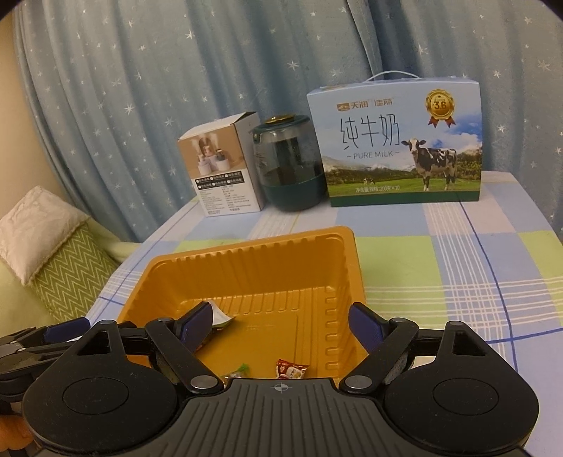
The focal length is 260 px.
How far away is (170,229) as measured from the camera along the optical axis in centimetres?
56.3

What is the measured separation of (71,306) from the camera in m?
0.790

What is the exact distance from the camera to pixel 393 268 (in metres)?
0.305

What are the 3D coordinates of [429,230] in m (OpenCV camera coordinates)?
(0.215, -0.018, 0.339)

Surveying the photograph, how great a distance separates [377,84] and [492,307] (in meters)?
0.327

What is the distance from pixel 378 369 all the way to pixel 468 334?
41mm

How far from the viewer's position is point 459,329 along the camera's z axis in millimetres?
75

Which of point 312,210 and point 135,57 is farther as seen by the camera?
point 135,57

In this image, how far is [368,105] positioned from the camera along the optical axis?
1.100ft

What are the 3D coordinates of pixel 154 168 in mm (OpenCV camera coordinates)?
(-440, -258, 818)

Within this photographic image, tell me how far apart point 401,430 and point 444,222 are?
1.255 ft

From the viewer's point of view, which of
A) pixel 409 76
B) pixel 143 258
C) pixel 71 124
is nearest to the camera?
pixel 409 76

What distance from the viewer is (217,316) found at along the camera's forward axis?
0.295m

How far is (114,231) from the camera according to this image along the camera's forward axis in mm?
1171

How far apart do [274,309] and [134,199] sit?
97.1 cm

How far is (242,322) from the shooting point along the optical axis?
29.9 centimetres

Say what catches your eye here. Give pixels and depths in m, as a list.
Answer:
- green-wrapped candy (240, 370): 0.242 m
- small red-brown candy (290, 369): 0.222 m

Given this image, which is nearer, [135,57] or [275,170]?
[275,170]
